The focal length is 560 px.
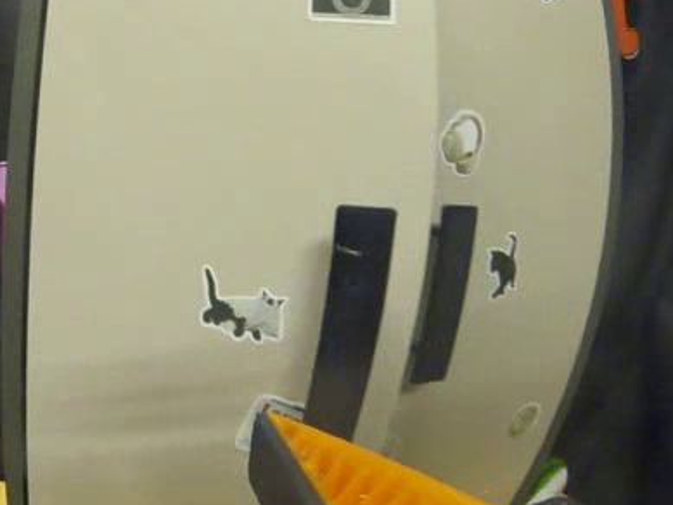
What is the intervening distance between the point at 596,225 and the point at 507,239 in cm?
10.8

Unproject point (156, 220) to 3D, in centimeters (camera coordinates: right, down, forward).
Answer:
(-10.7, -2.1, 31.6)

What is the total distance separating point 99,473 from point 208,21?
357 millimetres

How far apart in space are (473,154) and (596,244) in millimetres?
167

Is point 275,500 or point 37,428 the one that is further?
point 37,428

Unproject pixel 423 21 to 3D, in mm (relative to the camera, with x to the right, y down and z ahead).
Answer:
(56, -135, 275)

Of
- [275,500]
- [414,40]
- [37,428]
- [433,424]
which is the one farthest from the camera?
[433,424]

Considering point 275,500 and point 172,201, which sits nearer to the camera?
point 275,500

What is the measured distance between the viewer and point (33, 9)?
0.289 meters

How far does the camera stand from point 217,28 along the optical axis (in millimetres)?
289

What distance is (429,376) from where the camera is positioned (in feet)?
1.248

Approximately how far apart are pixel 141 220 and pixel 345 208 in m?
0.123

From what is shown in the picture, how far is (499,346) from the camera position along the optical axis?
0.434m

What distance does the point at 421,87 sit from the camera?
28.4cm

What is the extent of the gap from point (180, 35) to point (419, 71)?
142 mm

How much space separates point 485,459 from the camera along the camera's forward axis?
1.501 ft

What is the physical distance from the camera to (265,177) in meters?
0.303

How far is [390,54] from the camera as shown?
28.2cm

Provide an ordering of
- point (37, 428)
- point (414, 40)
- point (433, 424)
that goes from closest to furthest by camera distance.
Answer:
point (414, 40) < point (37, 428) < point (433, 424)

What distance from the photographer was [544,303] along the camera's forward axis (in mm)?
447

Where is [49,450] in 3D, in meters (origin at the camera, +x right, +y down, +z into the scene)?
(-0.194, 0.175, 0.347)

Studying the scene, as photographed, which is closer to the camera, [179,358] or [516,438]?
[179,358]

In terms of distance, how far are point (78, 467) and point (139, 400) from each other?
90 mm
